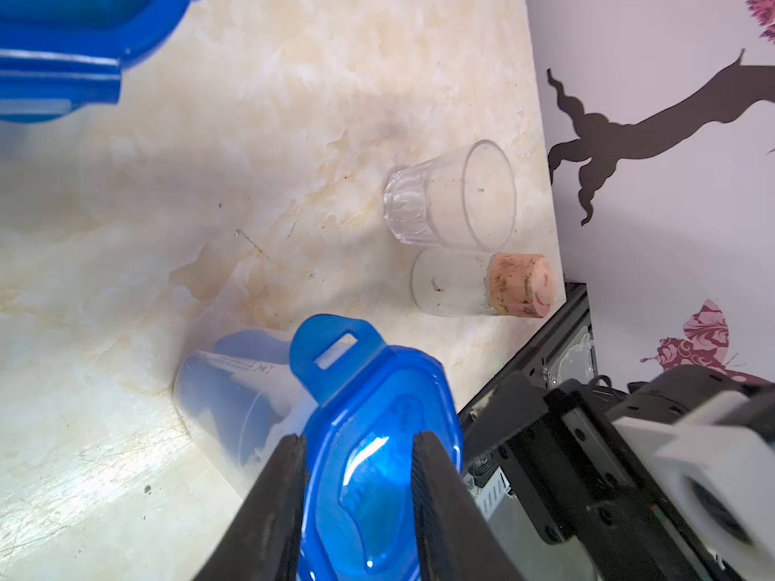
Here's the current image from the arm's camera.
The left-right offset of the corked bottle with respect to the end effector is 9.3cm to the right.
Along the camera's viewing axis, the corked bottle is 33.3cm out.
